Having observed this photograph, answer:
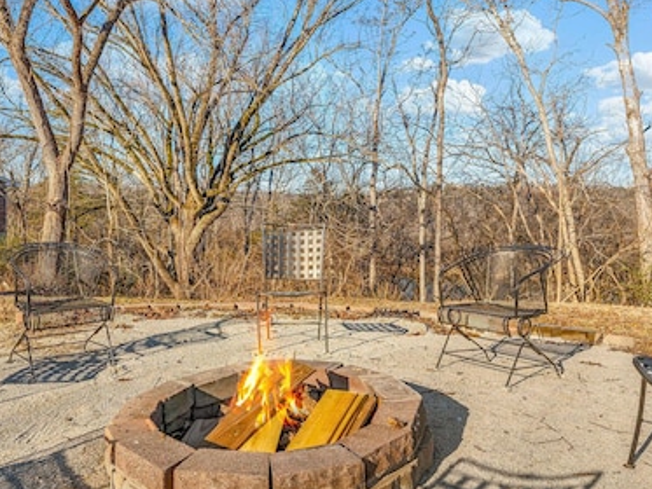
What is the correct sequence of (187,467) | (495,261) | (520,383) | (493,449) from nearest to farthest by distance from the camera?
(187,467) < (493,449) < (520,383) < (495,261)

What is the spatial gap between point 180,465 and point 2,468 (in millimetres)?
1037

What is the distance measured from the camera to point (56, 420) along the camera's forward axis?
123 inches

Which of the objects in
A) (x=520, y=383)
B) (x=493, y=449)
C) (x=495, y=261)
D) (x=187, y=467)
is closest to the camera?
(x=187, y=467)

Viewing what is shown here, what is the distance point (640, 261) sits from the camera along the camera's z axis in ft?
28.4

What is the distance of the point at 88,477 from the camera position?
2.48 metres

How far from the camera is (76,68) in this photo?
24.1 ft

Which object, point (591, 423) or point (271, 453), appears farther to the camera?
point (591, 423)

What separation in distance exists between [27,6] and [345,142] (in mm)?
5026

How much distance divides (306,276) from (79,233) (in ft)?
23.0

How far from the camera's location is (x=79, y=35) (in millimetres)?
7274

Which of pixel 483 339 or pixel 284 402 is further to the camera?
pixel 483 339

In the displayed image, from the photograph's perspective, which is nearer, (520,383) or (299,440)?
(299,440)

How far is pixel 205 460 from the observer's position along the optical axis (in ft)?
6.88

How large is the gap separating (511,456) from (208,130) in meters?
7.80

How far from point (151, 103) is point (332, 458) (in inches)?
327

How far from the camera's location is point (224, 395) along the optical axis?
309 centimetres

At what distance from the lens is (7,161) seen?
32.7 feet

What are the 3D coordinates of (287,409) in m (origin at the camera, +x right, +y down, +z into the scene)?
(-0.19, 0.80, 2.87)

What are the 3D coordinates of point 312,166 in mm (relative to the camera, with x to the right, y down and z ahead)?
(-268, -1415, 10412)

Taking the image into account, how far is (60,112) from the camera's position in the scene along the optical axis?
8.71m

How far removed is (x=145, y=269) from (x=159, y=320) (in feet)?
15.4

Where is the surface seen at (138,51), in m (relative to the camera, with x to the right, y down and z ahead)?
(-3.04, -3.13, 9.06)
